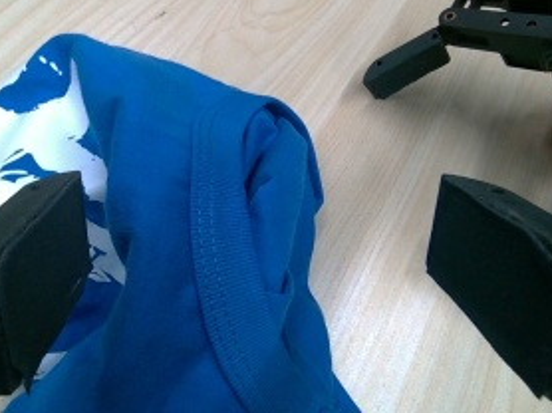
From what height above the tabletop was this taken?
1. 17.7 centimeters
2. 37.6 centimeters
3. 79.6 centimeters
1

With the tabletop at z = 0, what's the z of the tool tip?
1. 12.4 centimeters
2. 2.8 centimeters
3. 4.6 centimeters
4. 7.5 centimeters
4

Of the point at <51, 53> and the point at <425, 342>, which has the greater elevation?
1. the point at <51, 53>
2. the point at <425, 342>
1

